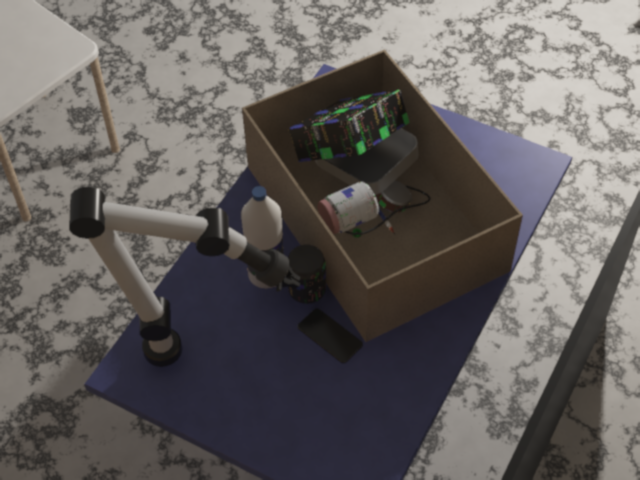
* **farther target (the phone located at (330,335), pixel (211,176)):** pixel (211,176)
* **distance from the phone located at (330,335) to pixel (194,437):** 0.39 m
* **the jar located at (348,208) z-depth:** 2.54 m
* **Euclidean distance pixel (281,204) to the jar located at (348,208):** 0.25 m
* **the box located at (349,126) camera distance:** 2.59 m
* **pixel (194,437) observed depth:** 2.44 m
